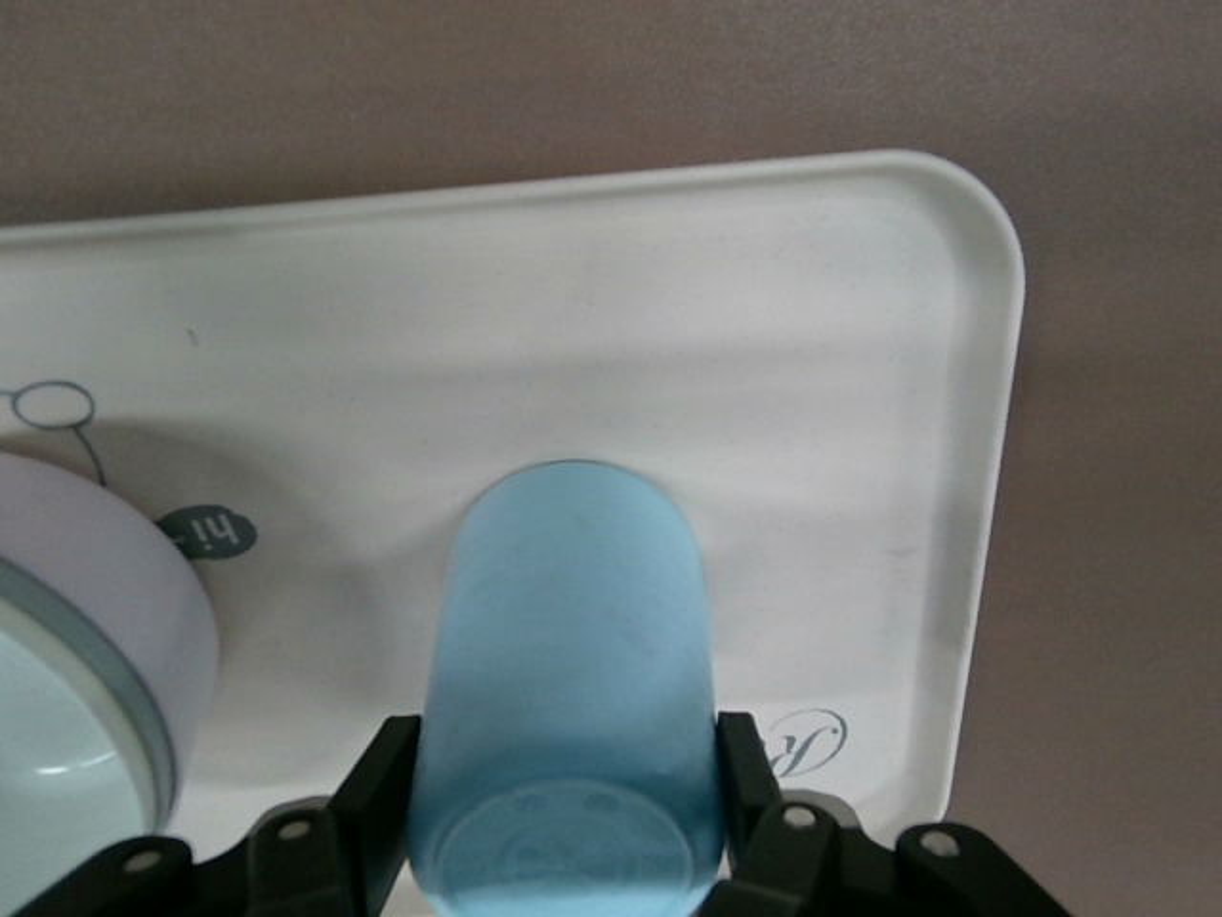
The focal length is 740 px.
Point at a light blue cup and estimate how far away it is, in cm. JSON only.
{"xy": [566, 801], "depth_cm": 11.7}
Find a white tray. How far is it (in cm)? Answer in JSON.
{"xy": [783, 339], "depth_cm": 17.4}
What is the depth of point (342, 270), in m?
0.16
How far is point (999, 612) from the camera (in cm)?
21.2
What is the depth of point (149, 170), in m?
0.15
